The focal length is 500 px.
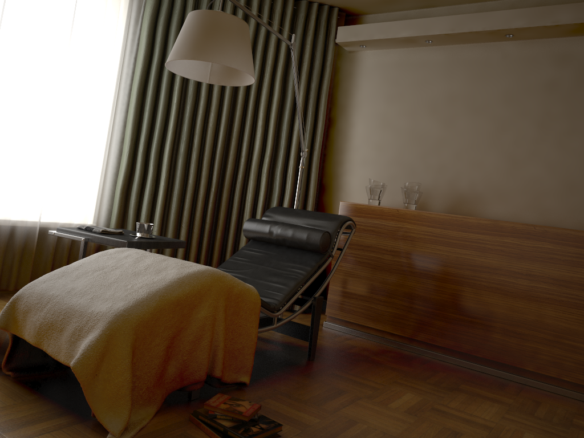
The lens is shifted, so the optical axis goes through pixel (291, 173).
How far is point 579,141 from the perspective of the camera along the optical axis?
10.5 ft

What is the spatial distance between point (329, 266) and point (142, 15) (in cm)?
246

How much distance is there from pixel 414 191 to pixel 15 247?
2632 millimetres

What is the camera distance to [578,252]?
9.05ft

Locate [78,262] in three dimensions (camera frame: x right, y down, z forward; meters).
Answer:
(-0.91, 0.38, 2.16)

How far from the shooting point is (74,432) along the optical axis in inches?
63.2

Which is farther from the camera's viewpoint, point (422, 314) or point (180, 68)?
point (422, 314)

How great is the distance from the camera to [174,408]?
1886mm

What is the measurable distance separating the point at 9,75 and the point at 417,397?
9.73 ft

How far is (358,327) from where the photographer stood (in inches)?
135

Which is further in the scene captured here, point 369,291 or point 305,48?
point 305,48

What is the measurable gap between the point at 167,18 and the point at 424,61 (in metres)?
1.98

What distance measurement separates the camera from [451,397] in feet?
7.99

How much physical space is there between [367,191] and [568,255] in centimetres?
133

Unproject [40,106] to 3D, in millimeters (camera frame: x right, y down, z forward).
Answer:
(-1636, -438, 3280)

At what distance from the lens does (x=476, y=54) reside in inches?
144

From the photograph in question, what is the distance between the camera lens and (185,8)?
3.90 meters

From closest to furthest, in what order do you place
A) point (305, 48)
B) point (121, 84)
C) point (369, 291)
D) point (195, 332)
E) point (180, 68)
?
point (195, 332)
point (180, 68)
point (369, 291)
point (121, 84)
point (305, 48)

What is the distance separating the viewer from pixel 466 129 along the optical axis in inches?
143

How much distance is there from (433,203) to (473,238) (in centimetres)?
64

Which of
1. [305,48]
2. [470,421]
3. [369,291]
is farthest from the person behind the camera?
[305,48]

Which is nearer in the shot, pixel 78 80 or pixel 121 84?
pixel 78 80

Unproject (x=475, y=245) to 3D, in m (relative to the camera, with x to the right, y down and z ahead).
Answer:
(1.12, 0.44, 3.06)
